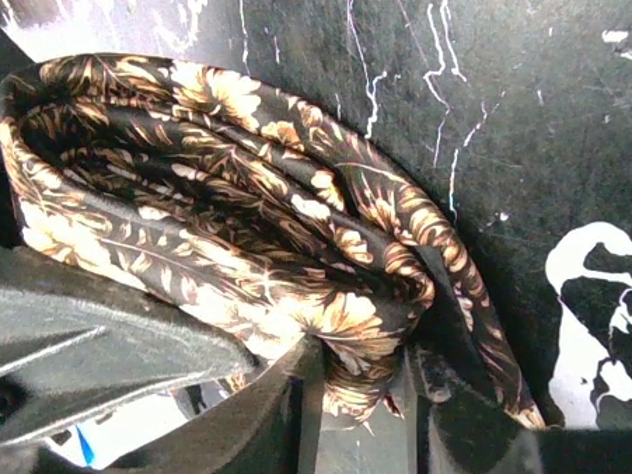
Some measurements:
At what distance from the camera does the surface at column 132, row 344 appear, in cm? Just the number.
14.9
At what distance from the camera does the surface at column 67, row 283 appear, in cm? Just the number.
14.2
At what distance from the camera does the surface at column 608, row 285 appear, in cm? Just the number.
9.5
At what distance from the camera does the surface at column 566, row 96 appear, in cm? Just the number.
8.7
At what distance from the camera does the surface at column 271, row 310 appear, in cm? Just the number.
12.7
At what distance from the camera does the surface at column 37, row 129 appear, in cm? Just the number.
13.9
